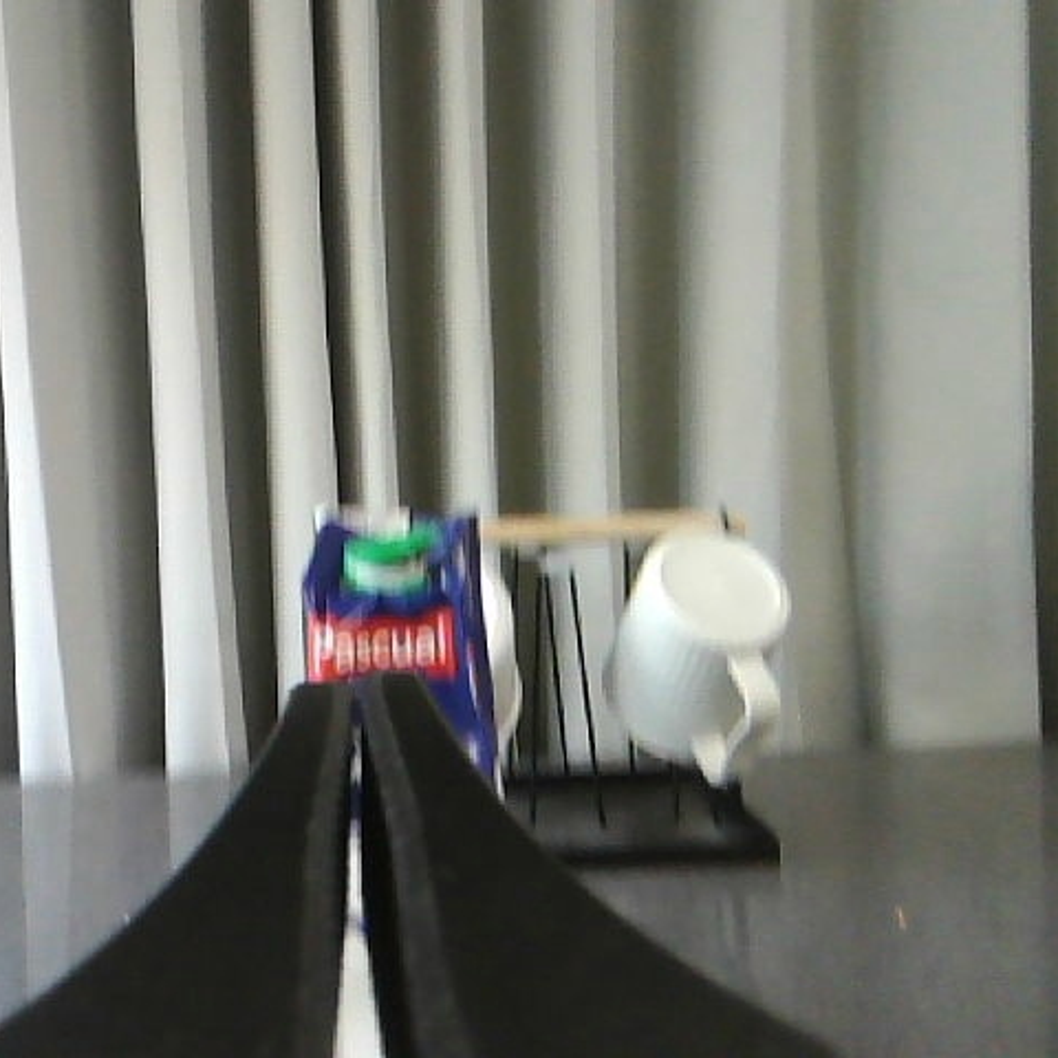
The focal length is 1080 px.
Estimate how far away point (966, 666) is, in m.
0.792
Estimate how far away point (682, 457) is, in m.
0.804
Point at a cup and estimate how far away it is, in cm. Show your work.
Pixel: (691, 684)
Opposite edges: (670, 759), (743, 541)
Span in pixels = √((743 − 670)² + (759 − 541)²) = 230 px
Physical span ≈ 12.5 cm
Distance = focal length × physical span / span in pixels = 1080 × 12.5 / 230 = 58.7 cm
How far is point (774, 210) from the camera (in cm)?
75.2
